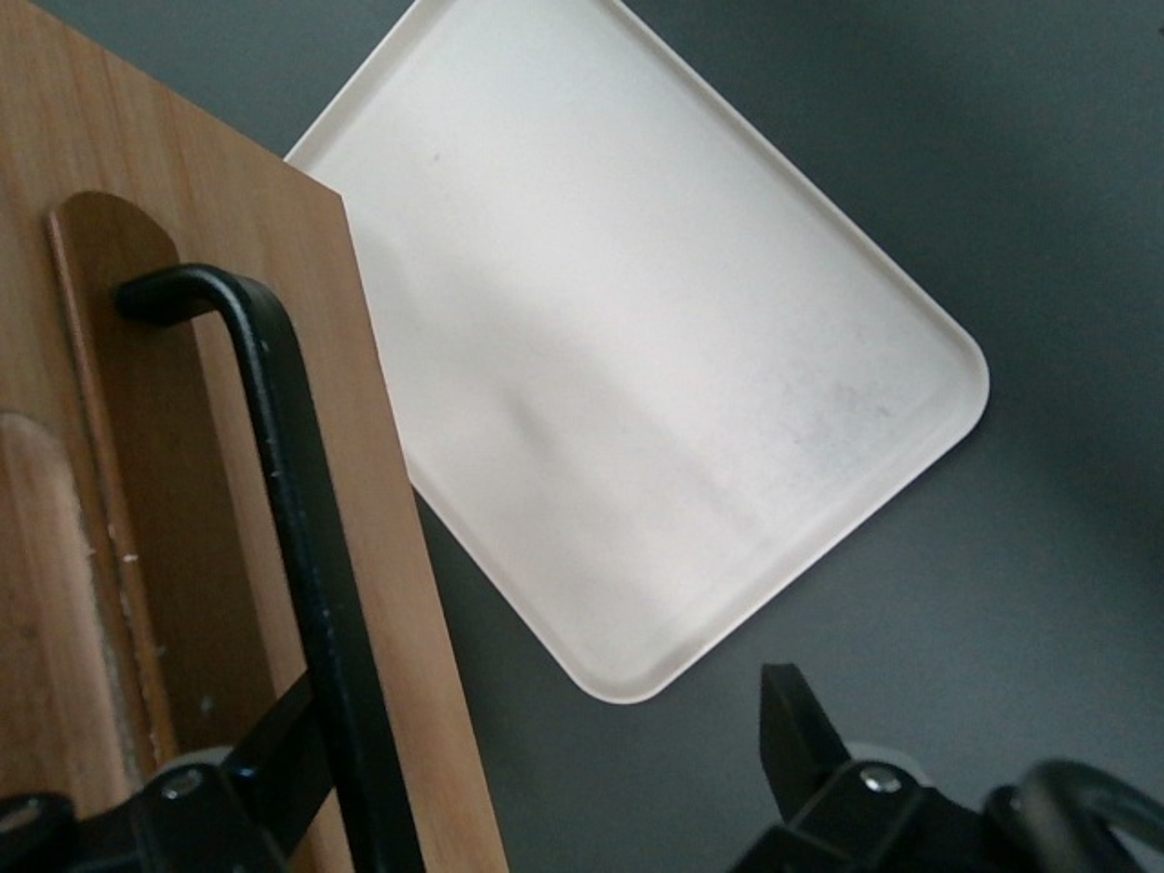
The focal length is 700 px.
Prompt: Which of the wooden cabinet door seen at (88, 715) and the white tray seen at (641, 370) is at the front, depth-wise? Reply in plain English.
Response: Going with the wooden cabinet door.

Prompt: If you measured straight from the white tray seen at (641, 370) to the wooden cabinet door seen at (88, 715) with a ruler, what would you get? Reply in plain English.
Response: Around 299 millimetres.

